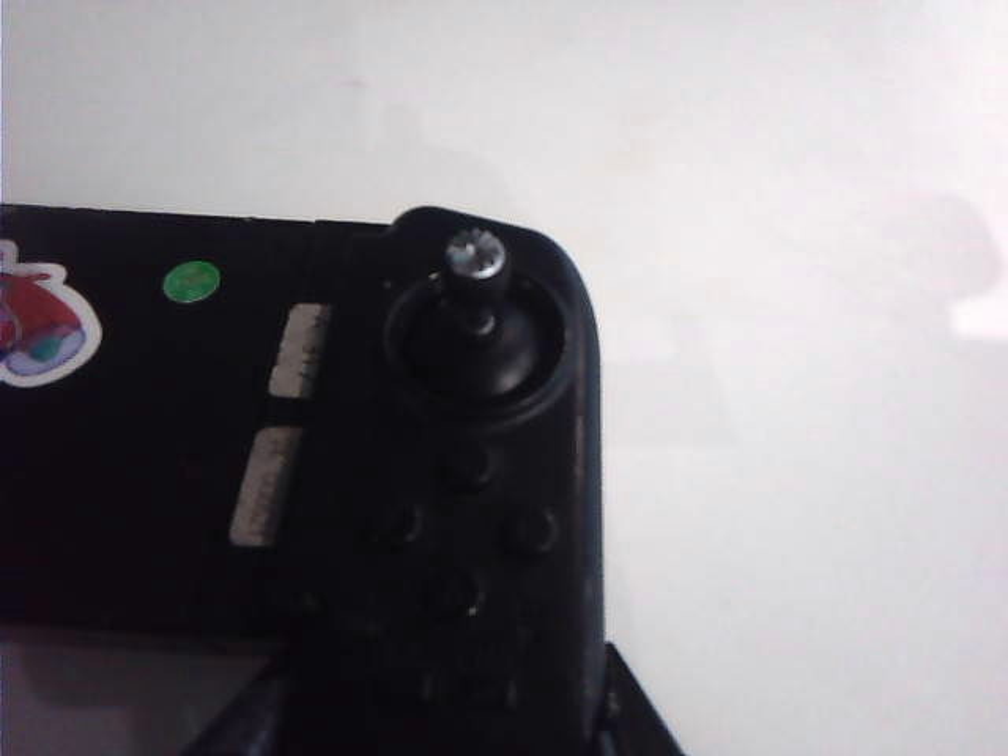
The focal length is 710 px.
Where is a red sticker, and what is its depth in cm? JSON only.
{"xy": [41, 333], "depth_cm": 12.5}
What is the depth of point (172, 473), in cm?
11.4
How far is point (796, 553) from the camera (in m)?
0.138
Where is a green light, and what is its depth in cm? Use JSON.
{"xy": [191, 282], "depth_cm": 13.0}
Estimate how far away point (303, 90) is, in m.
0.188
